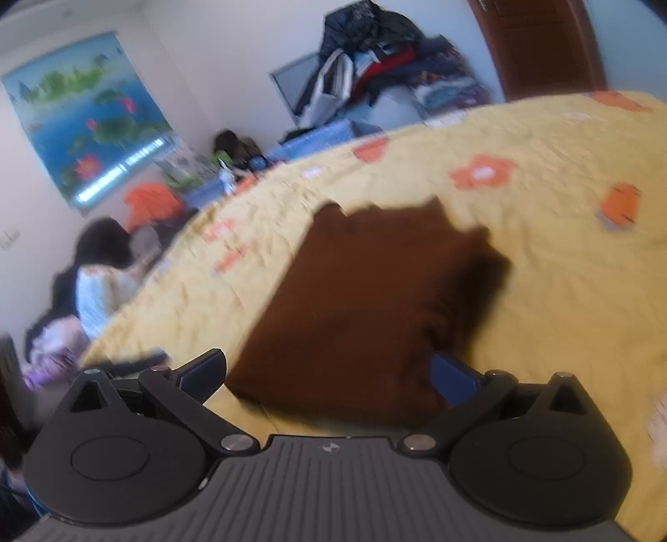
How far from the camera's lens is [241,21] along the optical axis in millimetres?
1905

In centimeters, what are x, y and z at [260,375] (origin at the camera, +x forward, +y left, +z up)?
(23.9, 5.7, -7.8)

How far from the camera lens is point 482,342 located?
206 mm

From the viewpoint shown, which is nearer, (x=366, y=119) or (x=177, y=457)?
(x=177, y=457)

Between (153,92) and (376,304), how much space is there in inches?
121.42

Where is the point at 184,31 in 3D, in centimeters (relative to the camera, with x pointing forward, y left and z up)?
(201.8, 142.0, 239.3)

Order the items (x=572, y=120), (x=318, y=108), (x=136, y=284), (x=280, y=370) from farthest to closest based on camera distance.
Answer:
1. (x=318, y=108)
2. (x=136, y=284)
3. (x=572, y=120)
4. (x=280, y=370)

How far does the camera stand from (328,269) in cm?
31.5

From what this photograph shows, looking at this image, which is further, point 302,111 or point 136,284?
point 302,111

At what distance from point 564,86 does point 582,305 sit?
254.9cm

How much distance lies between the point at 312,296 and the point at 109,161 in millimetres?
2496

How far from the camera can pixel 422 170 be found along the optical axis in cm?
45.9

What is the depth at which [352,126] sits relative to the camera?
38.70 inches

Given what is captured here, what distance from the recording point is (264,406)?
0.258 metres

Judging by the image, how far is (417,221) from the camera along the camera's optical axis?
0.330 meters

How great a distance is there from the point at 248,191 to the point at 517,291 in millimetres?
780

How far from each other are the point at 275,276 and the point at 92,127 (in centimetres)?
250.7

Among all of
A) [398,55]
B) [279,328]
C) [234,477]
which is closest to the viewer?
[234,477]

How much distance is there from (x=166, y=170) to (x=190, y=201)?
3.573ft

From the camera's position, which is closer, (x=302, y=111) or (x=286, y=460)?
(x=286, y=460)

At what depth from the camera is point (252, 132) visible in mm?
2721

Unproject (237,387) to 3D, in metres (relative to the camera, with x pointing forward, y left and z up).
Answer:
(0.247, 0.080, -0.092)

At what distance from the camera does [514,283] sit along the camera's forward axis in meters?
0.226
